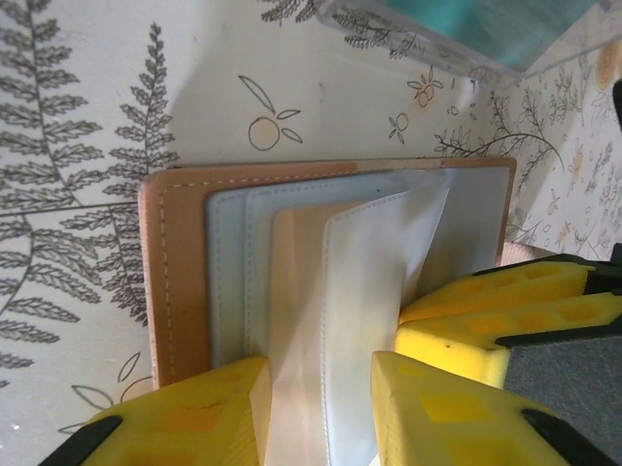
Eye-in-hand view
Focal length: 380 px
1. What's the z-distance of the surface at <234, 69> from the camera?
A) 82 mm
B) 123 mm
A)
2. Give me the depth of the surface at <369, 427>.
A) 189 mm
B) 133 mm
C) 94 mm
B)
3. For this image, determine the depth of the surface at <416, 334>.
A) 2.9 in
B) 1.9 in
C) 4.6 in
C)
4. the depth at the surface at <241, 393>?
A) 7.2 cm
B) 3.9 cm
A)
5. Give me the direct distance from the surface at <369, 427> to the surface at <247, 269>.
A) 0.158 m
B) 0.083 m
B)
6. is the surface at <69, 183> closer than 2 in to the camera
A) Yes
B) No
B)
